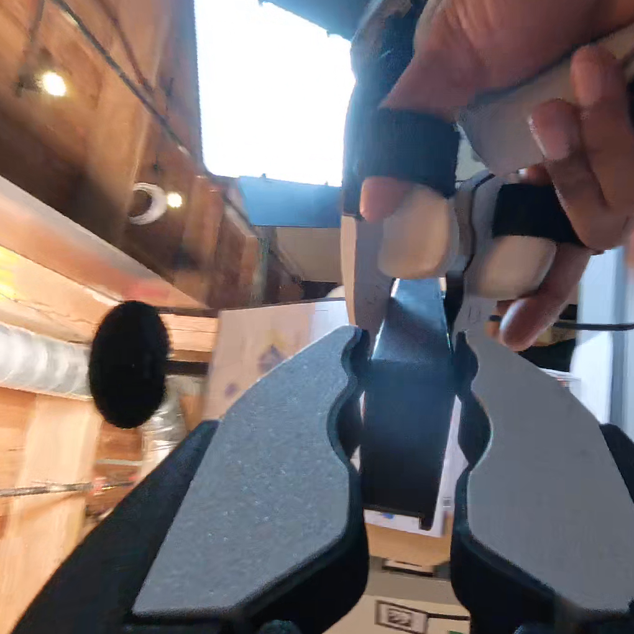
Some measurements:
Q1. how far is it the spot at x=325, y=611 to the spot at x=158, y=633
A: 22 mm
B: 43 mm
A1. A: 22 mm

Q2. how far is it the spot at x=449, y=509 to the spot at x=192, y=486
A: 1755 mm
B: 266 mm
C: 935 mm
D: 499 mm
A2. D: 499 mm

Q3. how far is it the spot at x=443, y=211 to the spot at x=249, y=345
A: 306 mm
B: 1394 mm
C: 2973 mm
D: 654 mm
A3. D: 654 mm

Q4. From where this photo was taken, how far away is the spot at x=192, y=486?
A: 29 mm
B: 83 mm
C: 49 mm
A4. B: 83 mm

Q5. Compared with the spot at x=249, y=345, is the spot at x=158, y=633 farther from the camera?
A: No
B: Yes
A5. A: No

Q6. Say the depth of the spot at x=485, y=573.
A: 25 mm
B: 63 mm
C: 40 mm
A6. B: 63 mm

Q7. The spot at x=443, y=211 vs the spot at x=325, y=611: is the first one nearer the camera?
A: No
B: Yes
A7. A: No

